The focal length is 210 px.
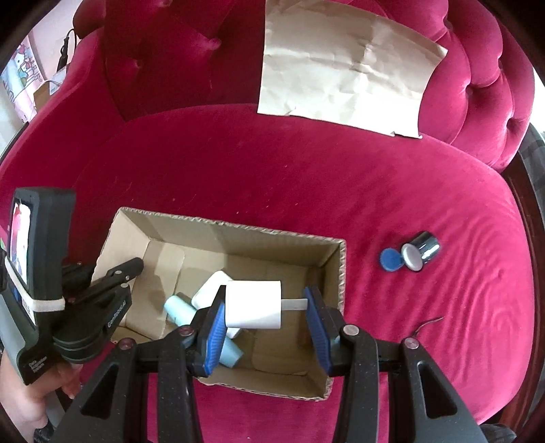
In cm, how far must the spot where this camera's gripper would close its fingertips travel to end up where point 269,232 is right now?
4.6

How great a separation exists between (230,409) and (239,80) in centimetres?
49.6

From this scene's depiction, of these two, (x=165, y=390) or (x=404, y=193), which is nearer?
(x=165, y=390)

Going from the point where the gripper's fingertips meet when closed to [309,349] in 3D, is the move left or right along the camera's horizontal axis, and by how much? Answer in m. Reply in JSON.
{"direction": "right", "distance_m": 0.037}

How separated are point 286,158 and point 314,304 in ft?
0.730

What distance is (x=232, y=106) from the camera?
13.28 inches

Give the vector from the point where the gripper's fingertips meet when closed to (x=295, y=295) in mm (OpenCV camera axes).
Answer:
(24, 21, 68)

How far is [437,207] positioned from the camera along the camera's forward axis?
23.4cm

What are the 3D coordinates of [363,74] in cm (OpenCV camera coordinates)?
(16.4, -28.3, 25.8)

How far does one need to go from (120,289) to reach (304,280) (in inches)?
6.69

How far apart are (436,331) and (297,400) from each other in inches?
7.11

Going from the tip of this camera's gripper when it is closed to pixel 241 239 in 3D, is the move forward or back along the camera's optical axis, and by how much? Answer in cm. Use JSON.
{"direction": "forward", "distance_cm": 4.5}

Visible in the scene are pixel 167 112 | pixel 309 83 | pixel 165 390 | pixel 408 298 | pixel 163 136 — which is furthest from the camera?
pixel 167 112

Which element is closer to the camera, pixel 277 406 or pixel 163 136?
pixel 277 406

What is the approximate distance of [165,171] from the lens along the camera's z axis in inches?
10.71

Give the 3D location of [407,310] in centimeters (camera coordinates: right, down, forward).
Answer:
(15.5, 8.3, 18.7)

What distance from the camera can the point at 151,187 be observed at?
26.0cm

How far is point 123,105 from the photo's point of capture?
1.163ft

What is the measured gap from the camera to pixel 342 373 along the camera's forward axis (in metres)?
0.063

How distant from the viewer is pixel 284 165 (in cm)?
26.6

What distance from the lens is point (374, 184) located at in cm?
25.1

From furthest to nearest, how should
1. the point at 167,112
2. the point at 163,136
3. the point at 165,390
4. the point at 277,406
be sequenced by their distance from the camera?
1. the point at 167,112
2. the point at 163,136
3. the point at 277,406
4. the point at 165,390

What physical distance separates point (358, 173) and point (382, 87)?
203 millimetres

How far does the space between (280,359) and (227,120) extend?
353mm

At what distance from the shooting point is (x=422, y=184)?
0.250 m

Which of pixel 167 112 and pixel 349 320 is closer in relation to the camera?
pixel 349 320

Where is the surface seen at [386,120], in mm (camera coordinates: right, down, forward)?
(213, -211, 295)
